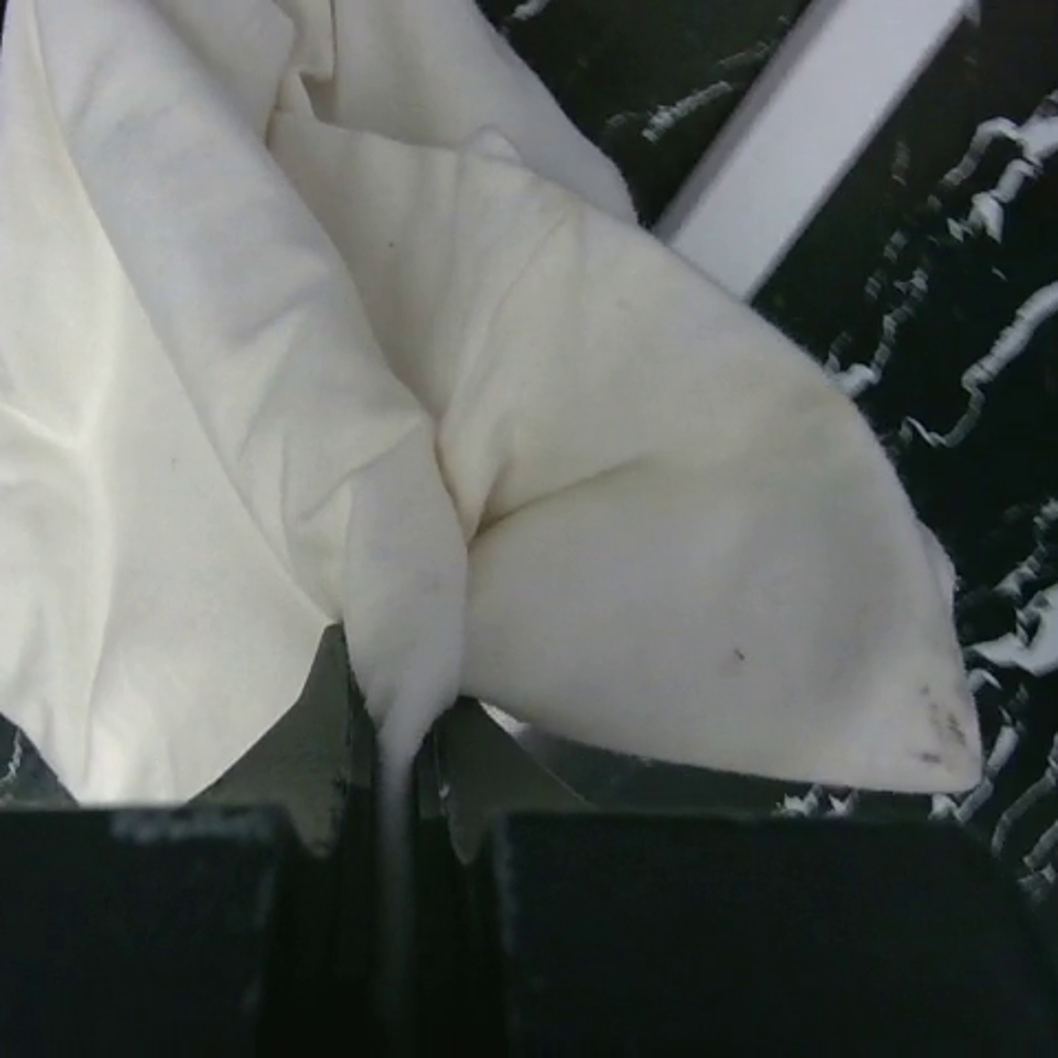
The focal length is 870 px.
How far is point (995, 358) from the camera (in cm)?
27.8
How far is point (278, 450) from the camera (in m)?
0.138
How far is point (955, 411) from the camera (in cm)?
28.2
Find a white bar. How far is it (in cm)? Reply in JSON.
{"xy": [851, 56], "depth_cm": 22.9}
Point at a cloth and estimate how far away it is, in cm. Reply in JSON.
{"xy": [327, 340], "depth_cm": 14.1}
